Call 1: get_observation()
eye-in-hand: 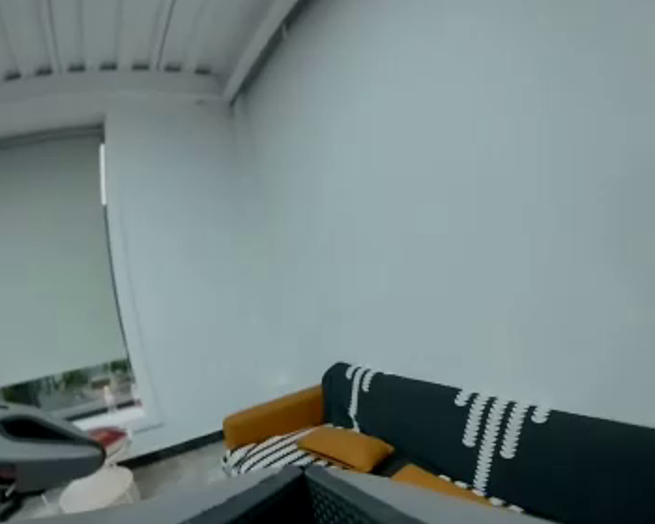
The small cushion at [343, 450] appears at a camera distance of 0.8m.
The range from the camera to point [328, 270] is 1.4m.
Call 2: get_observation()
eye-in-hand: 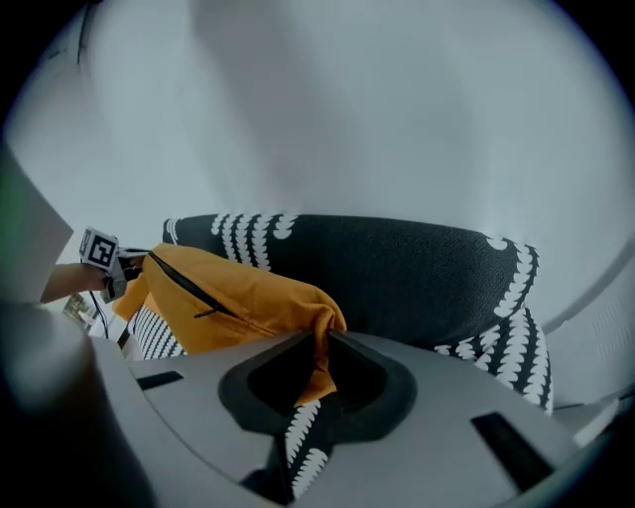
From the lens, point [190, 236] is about 0.5m away.
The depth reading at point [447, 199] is 0.2m.
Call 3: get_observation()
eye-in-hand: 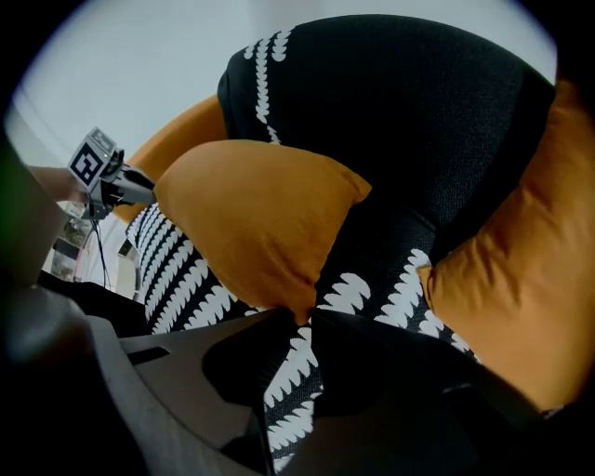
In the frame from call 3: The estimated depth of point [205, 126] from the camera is 0.3m.
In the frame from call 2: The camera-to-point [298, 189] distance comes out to 0.3m.
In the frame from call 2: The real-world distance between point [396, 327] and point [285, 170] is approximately 0.4m.
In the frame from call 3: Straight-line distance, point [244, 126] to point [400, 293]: 0.5m.
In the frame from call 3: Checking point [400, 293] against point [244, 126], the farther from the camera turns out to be point [244, 126].
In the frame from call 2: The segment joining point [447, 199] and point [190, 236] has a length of 0.8m.
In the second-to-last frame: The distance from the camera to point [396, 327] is 0.3m.
